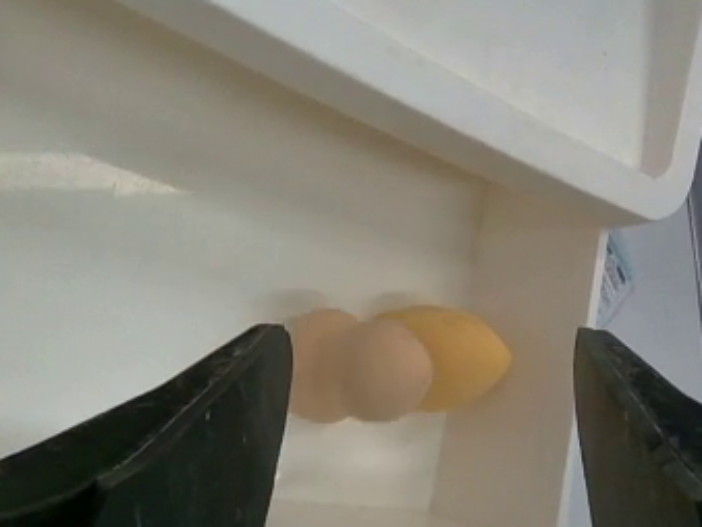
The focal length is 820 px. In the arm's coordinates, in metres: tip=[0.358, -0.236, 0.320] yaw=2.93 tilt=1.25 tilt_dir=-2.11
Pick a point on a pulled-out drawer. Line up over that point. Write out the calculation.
Pulled-out drawer: pixel (59, 268)
Where the gripper would land: (120, 383)
Gap right in the image ≈ -0.022 m
Gap up in the image ≈ 0.032 m
Image right, in the arm's axes = (cos(yaw), sin(yaw)) = (cos(2.93), sin(2.93)) = (-0.978, 0.210)
Image up, in the arm's axes = (-sin(yaw), cos(yaw)) = (-0.210, -0.978)
Move = gap right * image right + gap up * image up = -0.022 * (-0.978, 0.210) + 0.032 * (-0.210, -0.978) = (0.015, -0.036) m
Target = tip + move = (0.358, -0.236) + (0.015, -0.036) = (0.373, -0.272) m
Distance to move = sqrt(0.015^2 + (-0.036)^2) = 0.039 m
Lined up before moving (within 0.02 m)? 0.039 >= 0.02, so no
